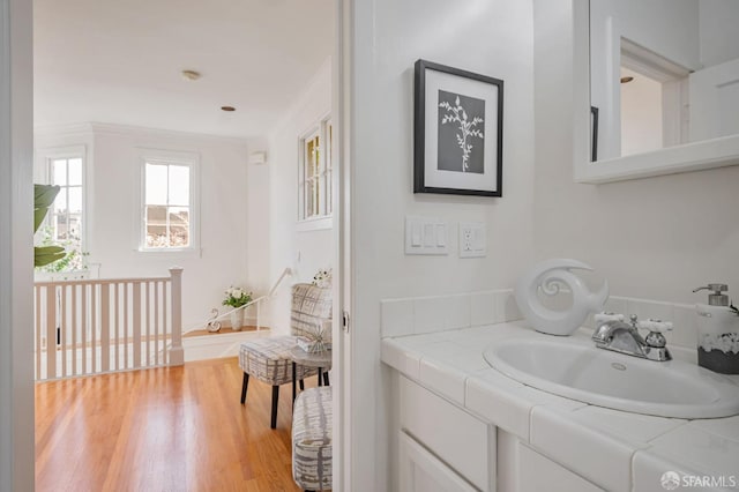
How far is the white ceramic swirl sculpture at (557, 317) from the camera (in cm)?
120.3
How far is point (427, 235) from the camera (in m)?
1.206
